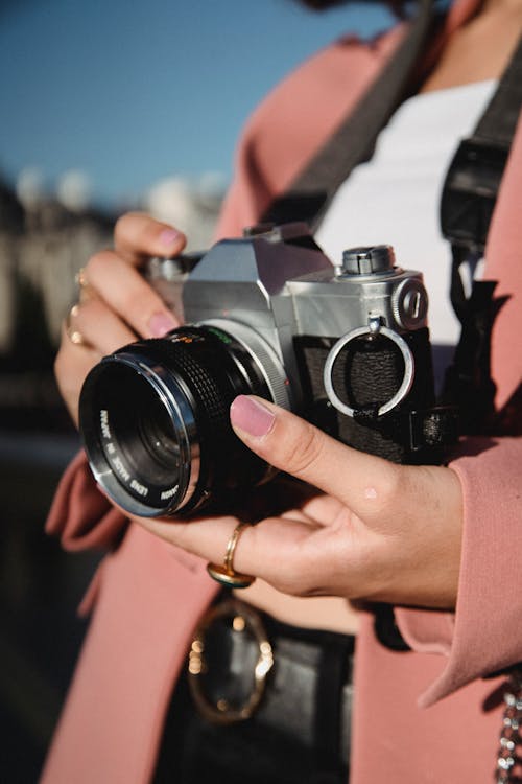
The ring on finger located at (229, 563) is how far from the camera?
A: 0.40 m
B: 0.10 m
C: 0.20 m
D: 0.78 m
A
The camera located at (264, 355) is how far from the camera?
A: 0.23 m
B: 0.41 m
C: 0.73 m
B
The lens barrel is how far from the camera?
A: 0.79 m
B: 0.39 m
B
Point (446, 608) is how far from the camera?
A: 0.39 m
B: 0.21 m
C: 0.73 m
A
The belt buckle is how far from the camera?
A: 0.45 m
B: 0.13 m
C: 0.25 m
A
